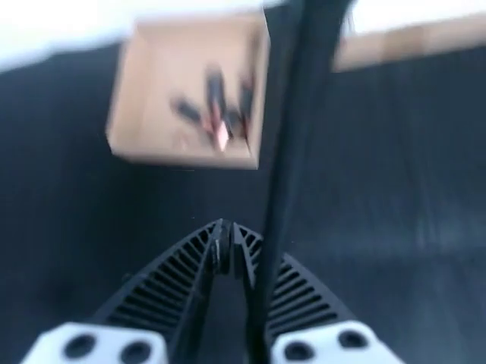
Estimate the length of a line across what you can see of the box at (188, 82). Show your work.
True span ≈ 17.2 cm
Edges: (182, 164), (193, 15)
Apparent span = √((193 - 182)² + (164 - 15)²) = 149 px
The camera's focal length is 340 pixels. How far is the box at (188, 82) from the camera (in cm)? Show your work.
Depth = focal length × true span / apparent span = 340 × 17.2 / 149 = 39.2 cm
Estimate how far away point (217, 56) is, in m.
0.422
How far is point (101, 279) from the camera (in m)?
0.373
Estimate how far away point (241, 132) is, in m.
0.381
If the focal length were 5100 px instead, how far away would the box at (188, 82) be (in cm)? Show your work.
Depth = focal length × true span / apparent span = 5100 × 17.2 / 149 = 588.7 cm
